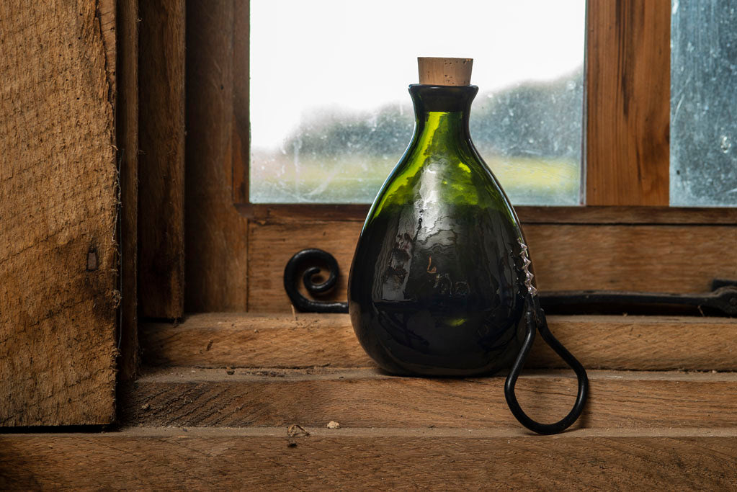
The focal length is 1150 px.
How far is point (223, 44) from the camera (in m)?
0.748
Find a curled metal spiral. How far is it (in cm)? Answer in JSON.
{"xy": [308, 282], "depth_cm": 75.1}
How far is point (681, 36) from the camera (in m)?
0.768
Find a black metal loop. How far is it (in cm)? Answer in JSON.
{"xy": [519, 363], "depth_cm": 63.6}
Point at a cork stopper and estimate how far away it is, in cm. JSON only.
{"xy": [444, 70], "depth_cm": 66.7}
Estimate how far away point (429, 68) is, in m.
0.668
